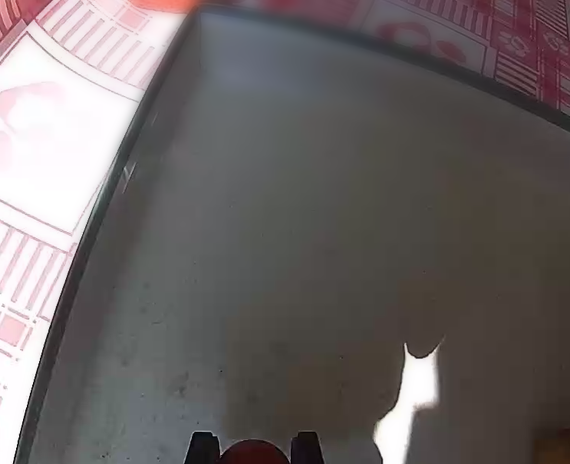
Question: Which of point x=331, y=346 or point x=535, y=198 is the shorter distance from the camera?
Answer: Point x=331, y=346

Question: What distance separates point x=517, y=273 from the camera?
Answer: 171 mm

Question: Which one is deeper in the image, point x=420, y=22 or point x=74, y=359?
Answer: Point x=420, y=22

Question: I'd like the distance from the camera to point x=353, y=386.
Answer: 145 mm

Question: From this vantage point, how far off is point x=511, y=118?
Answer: 176 mm

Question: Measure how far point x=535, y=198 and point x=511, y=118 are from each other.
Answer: 37 mm

